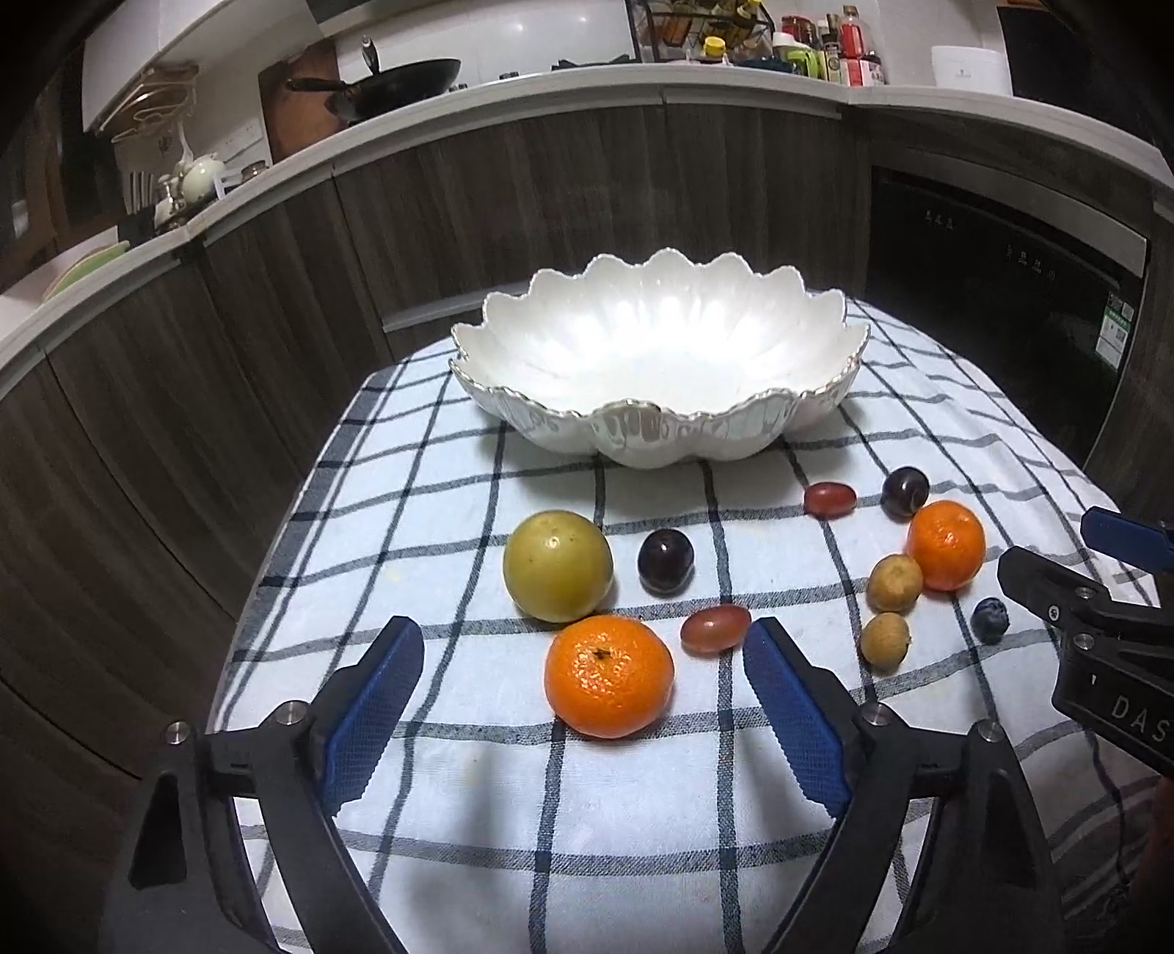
<question>If the green-yellow round fruit located at <556, 564> stays put, does the white scalloped bowl located at <666, 359> need a nudge closer to the camera or farther from the camera to meet it?</question>
<answer>closer</answer>
<question>The green-yellow round fruit located at <556, 564> is the goal: which vertical direction on screen gets the white scalloped bowl located at <666, 359> there?</question>
<answer>down</answer>
<question>In the robot's view, is the green-yellow round fruit located at <556, 564> wider than 25 mm? Write 1 for yes and 0 for no.</question>
<answer>1</answer>
